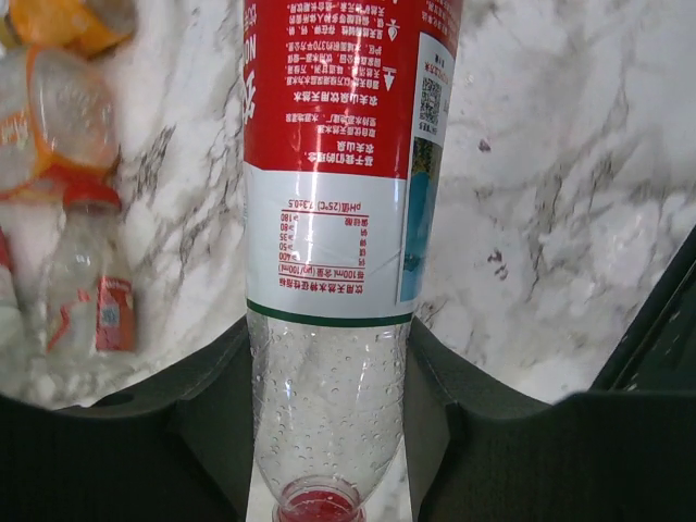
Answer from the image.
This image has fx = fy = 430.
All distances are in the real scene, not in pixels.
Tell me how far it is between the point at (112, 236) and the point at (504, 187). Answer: 303 mm
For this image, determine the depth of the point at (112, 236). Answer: 340 mm
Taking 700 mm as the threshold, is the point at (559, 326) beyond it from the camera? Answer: no
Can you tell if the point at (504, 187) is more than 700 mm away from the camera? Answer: no
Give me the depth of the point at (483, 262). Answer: 294 mm
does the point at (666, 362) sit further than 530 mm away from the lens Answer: no
